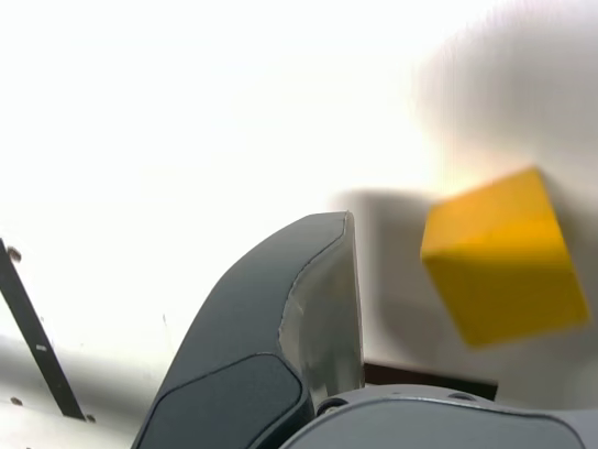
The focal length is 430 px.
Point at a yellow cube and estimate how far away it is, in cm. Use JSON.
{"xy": [505, 259], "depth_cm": 12.9}
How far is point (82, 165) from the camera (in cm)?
19.6
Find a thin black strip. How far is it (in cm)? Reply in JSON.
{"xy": [39, 336], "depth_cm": 27.0}
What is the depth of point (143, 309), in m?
0.235
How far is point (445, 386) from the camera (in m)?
0.212
